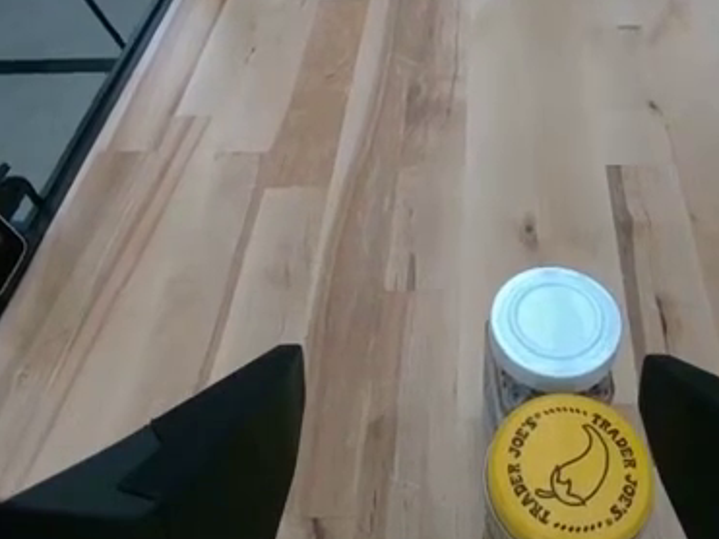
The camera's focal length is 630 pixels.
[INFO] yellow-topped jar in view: Yes
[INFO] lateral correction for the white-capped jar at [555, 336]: Right 36mm
